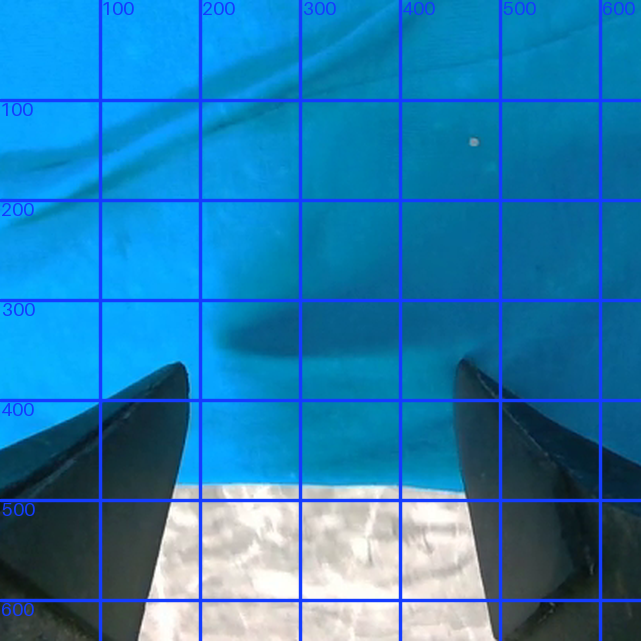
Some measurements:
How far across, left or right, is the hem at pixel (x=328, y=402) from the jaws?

right by 2 millimeters

